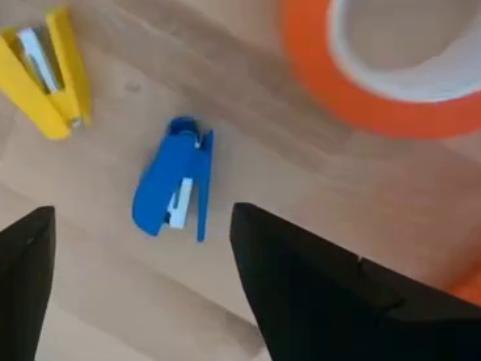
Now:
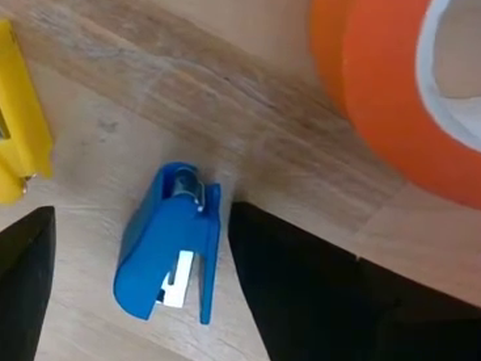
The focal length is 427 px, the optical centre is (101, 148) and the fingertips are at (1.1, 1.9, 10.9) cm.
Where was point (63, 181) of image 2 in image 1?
[98, 128]
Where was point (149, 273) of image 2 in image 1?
[158, 197]
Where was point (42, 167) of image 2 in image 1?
[85, 113]
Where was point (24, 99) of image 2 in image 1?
[76, 62]
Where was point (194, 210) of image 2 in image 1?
[193, 146]
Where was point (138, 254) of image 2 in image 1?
[150, 179]
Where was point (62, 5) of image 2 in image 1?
out of view
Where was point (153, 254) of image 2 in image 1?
[162, 180]
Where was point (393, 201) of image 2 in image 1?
[345, 148]
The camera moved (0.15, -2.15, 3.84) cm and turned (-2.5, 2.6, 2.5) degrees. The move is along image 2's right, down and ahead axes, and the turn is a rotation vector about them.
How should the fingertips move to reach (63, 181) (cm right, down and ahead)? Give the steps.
In image 1: (98, 128)
Lens distortion: small
Without the rotation = (98, 128) rotated by (2.5, -2.6, -2.5) degrees = (77, 110)
Disparity in y = 110 - 181 = -71 px
Pixels from centre = 110 - 148 = -38 px
Depth = (focal length × move down - pixels from centre × move ahead) / disparity = (427 × (-2.15) - (-38) × 3.84) / (-71) = (-918.05 - (-145.92)) / (-71) = -772.13 / (-71) = 10.9 cm
Right of the camera = (x - centre x) × depth / focal length = (63 - 101) × 10.9 / 427 = -1.0 cm
Down from the camera = (y - centre y) × depth / focal length = (181 - 148) × 10.9 / 427 = 0.8 cm
Offset = (right, down, depth) - fingertips = (-1.0, 0.8, 10.9) - (1.1, 1.9, 10.9) = (-2.1, -1.1, 0.0) cm
Is that point where the fingertips would close? maybe
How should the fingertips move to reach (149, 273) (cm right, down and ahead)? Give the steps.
In image 1: (158, 197)
Lens distortion: small
Without the rotation = (158, 197) rotated by (2.5, -2.6, -2.5) degrees = (140, 176)
Disparity in y = 176 - 273 = -97 px
Pixels from centre = 176 - 148 = 28 px
Depth = (focal length × move down - pixels from centre × move ahead) / disparity = (427 × (-2.15) - 28 × 3.84) / (-97) = (-918.05 - 107.52) / (-97) = -1025.57 / (-97) = 10.6 cm
Right of the camera = (x - centre x) × depth / focal length = (149 - 101) × 10.6 / 427 = 1.2 cm
Down from the camera = (y - centre y) × depth / focal length = (273 - 148) × 10.6 / 427 = 3.1 cm
Offset = (right, down, depth) - fingertips = (1.2, 3.1, 10.6) - (1.1, 1.9, 10.9) = (0.1, 1.2, -0.3) cm
Is that point where the fingertips would close? maybe
